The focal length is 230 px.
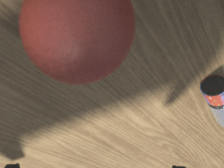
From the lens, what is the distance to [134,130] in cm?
18.8

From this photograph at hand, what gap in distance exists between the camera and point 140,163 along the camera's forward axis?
0.750 feet

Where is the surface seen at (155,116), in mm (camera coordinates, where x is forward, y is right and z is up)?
(188, 34, -27)

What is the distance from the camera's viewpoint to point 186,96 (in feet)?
0.622

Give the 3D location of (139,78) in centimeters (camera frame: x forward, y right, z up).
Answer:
(15.3, 1.8, 0.3)

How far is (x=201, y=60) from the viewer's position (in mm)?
169

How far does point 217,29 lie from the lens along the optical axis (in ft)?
0.516

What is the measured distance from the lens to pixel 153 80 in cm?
16.0

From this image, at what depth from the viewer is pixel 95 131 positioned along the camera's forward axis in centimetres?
16.7

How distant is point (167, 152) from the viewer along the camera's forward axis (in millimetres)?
238

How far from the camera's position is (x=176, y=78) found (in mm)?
170

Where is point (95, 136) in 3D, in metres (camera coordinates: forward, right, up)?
(0.170, -0.012, -0.039)

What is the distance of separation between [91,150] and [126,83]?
6.6 centimetres
